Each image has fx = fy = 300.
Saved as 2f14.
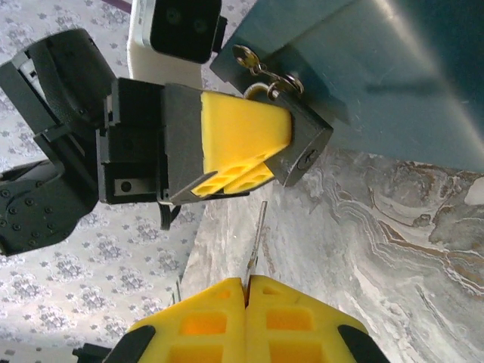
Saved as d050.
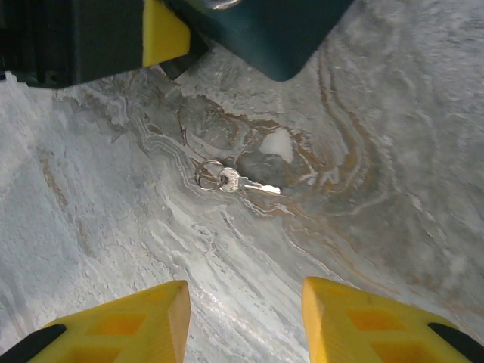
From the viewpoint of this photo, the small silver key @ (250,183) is 6.9in away.
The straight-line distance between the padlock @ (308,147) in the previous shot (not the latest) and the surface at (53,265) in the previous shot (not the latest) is 25.5in.
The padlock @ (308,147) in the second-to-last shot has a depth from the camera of 4.1in.
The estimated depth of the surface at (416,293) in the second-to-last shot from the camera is 5.4in.
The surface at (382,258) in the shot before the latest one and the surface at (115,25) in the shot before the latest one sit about 24.9in from each other.
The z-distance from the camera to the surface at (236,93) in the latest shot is 7.4in.
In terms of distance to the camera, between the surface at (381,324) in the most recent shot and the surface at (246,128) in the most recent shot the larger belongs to the surface at (246,128) in the most recent shot.
